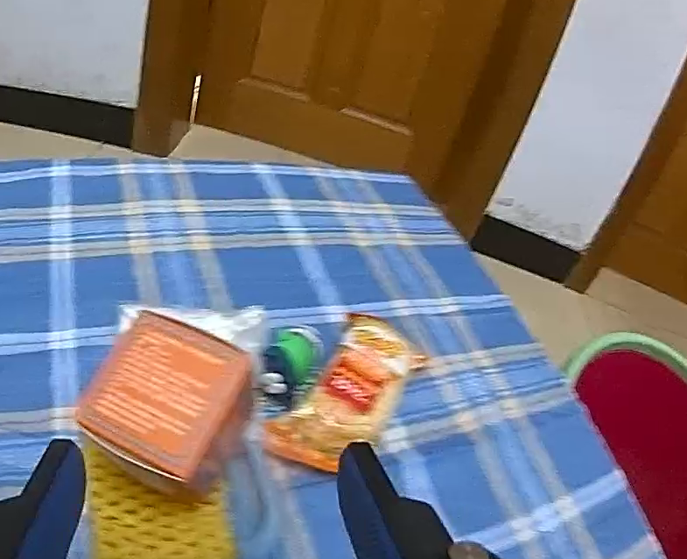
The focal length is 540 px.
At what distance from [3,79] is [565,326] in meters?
1.75

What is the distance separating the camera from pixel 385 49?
1.42 m

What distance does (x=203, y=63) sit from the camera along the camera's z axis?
147.0cm

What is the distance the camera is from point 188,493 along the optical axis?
0.538 ft

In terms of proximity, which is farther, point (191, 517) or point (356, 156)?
point (356, 156)

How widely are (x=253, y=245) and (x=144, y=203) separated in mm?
77

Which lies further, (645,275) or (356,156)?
(645,275)

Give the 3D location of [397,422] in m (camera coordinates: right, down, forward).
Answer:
(0.029, 0.070, 0.263)

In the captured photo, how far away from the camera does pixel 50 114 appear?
133.4cm

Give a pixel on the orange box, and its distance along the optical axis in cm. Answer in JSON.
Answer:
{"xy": [168, 399], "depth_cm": 15.8}

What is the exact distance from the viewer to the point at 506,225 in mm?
1485

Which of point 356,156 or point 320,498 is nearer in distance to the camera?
point 320,498

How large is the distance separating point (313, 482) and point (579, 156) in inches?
53.64

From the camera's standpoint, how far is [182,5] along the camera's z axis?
1.17 m

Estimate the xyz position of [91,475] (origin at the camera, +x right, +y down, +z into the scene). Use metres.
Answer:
(-0.094, 0.075, 0.179)

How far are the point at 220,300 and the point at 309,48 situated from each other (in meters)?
1.33

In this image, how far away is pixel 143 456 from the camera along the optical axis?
0.15 metres

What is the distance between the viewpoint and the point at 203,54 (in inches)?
56.74
